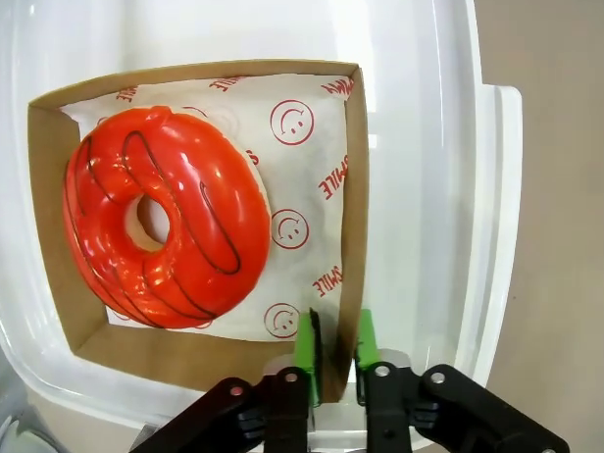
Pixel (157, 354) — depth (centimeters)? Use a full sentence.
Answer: Pixel (157, 354) appears at a camera distance of 16.2 centimeters.
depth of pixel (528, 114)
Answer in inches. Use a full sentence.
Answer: Relative to the camera, pixel (528, 114) sits at a depth of 5.1 inches.
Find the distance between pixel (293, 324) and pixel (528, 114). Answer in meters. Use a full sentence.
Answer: The real-world distance between pixel (293, 324) and pixel (528, 114) is approximately 0.146 meters.
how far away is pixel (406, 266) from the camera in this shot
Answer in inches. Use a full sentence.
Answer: Pixel (406, 266) has a depth from the camera of 5.8 inches.
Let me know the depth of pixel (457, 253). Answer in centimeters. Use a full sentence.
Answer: From the viewpoint of this photo, pixel (457, 253) is 13.6 centimeters away.
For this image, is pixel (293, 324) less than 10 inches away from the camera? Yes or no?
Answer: yes
